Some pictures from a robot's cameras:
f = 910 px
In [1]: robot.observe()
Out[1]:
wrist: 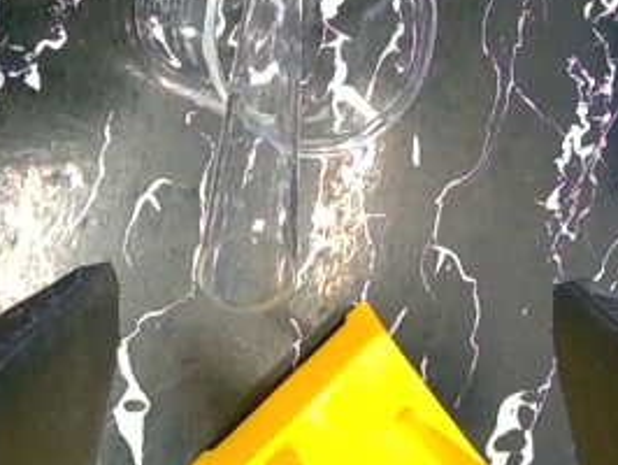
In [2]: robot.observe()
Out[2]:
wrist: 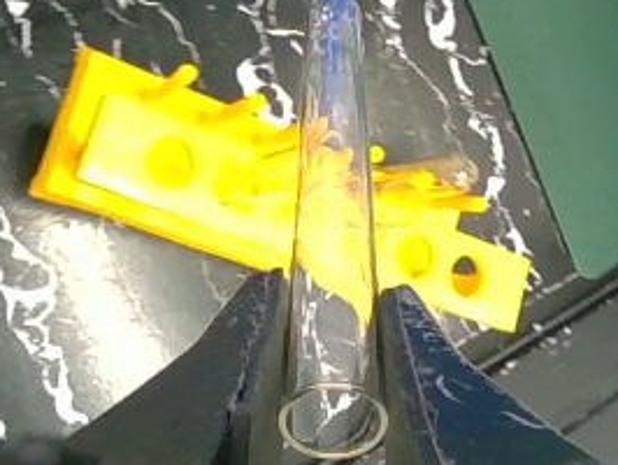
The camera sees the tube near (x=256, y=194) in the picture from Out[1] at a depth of 28.0 cm.
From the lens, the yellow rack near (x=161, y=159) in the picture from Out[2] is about 38.3 cm away.
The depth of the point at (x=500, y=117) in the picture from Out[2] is 57.1 cm.
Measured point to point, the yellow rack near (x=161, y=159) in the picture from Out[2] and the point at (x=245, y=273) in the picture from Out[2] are 12.8 cm apart.
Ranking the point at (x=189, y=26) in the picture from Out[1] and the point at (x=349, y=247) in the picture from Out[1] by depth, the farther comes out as the point at (x=349, y=247) in the picture from Out[1].
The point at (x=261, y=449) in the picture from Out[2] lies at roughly 9.8 cm from the camera.
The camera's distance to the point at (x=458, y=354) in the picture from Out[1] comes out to 33.7 cm.
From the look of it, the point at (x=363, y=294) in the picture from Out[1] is 31.0 cm from the camera.
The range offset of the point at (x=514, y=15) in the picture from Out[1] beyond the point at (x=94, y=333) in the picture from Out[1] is 16.9 cm.
